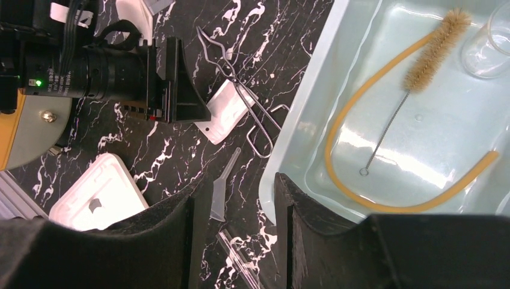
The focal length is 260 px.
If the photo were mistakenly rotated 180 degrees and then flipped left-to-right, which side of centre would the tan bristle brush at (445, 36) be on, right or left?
Right

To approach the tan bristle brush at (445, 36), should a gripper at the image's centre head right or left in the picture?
Right

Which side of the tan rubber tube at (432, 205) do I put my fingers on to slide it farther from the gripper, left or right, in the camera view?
Left

